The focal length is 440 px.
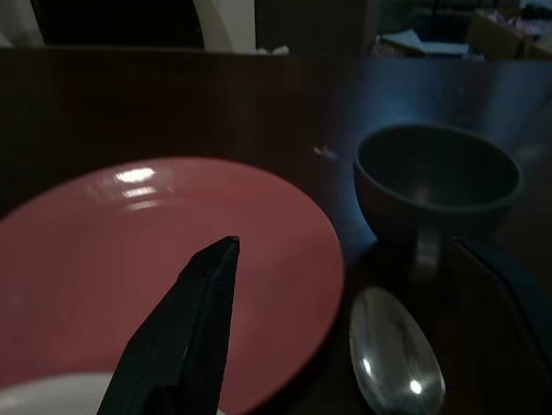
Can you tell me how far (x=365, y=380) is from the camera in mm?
200

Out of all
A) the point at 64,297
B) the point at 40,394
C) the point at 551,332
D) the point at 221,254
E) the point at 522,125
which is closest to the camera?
the point at 551,332

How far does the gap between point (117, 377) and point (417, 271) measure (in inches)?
7.02

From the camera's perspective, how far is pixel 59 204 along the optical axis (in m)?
0.298

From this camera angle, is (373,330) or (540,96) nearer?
(373,330)

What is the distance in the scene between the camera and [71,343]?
0.228m

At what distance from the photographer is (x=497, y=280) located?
8.4 centimetres

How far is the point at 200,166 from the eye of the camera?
13.08 inches

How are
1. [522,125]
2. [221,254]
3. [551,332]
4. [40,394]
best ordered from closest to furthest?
[551,332]
[221,254]
[40,394]
[522,125]

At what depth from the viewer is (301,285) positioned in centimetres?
24.4

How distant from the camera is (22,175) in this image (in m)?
0.363

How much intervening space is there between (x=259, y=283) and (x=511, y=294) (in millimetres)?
185

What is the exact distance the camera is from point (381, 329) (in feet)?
0.713

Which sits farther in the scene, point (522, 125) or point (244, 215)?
point (522, 125)

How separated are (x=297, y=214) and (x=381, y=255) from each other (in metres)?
0.059

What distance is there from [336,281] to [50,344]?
14.5 centimetres

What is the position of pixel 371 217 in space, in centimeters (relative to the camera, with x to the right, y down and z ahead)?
(5.4, 0.6, 25.4)

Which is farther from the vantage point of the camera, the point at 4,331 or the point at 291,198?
the point at 291,198

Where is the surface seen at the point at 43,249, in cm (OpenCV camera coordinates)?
(-13.7, 2.5, 27.3)

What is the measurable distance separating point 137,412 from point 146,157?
344 millimetres

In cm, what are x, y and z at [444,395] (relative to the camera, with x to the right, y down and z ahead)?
(7.6, 8.5, 20.2)

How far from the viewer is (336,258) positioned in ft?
0.828

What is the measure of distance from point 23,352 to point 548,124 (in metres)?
0.489
